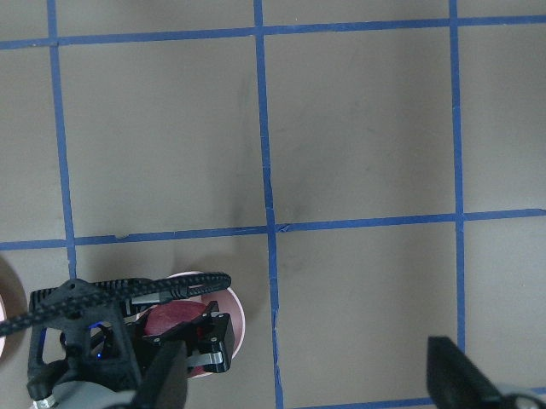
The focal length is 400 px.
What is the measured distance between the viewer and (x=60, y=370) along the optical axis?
0.940ft

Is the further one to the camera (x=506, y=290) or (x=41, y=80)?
(x=506, y=290)

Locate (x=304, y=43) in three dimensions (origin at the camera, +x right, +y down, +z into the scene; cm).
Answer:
(3.7, -19.6, 47.5)

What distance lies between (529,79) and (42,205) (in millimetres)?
616

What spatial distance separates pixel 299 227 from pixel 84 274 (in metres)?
0.27

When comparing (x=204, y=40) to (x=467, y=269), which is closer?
(x=204, y=40)

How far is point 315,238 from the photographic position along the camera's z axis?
19.39 inches

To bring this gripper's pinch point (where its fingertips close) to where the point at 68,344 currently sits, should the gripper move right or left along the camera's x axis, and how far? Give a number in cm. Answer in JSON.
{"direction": "left", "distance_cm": 16.6}

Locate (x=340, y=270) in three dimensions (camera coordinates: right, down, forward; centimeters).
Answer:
(8.3, 8.1, 49.6)

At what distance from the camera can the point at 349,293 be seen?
19.64 inches

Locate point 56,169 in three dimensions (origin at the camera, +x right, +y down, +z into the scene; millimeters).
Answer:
(-261, -44, 475)

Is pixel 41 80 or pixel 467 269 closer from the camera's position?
pixel 41 80

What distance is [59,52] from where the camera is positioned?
466mm

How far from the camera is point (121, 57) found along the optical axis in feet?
1.54

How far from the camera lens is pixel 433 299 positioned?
1.652 feet

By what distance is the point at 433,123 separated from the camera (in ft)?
1.60

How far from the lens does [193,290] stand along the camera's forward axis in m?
0.41

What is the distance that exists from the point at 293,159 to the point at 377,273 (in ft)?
0.58

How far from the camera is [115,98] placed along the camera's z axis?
47.2 cm

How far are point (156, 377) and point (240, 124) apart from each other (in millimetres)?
391

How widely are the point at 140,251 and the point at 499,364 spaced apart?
48.2 centimetres

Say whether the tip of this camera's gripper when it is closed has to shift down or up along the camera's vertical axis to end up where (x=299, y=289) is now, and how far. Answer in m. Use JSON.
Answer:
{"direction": "down", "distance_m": 0.047}

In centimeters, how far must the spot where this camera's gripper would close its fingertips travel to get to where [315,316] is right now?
35.1

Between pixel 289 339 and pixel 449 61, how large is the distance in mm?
397

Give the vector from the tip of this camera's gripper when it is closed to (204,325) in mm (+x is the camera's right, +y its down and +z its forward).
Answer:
(-76, 51, 200)
